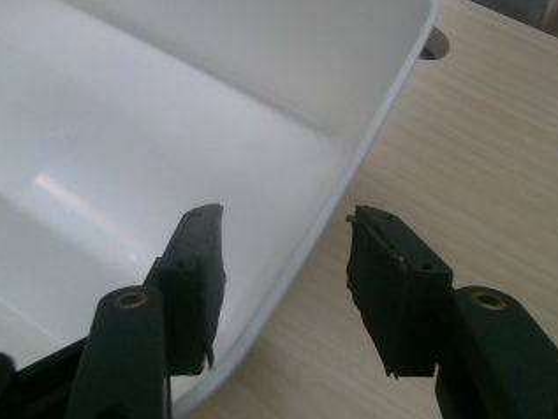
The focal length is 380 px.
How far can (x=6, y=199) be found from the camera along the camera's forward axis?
172 millimetres

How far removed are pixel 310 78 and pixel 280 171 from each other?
5.3 cm

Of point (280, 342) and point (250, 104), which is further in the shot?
point (250, 104)

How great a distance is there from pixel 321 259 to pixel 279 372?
2.23 inches

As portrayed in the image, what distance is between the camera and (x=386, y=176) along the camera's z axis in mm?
229

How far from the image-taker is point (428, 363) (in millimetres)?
73

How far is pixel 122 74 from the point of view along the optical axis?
217mm

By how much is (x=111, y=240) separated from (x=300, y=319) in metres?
0.09

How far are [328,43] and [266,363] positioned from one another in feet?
0.52

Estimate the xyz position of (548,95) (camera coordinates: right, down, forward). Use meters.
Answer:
(0.196, -0.083, 0.291)

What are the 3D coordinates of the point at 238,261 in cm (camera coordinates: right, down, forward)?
(-1.9, 2.4, 17.4)

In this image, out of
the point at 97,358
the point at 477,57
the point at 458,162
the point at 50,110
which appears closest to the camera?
the point at 97,358

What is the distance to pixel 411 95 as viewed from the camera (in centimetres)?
26.5

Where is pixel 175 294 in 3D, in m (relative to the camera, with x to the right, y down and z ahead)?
(-0.019, 0.016, 0.069)

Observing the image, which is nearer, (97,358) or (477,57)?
(97,358)

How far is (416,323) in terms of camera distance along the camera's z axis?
0.232ft

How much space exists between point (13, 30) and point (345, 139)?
217mm

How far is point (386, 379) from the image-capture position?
17.1 centimetres

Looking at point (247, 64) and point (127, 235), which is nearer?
point (127, 235)

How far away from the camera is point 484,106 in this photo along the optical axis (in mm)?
274

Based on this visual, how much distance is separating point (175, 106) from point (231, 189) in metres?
0.06

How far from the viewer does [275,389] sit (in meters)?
0.16

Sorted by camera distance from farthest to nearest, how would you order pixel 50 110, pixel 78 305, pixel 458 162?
1. pixel 458 162
2. pixel 50 110
3. pixel 78 305
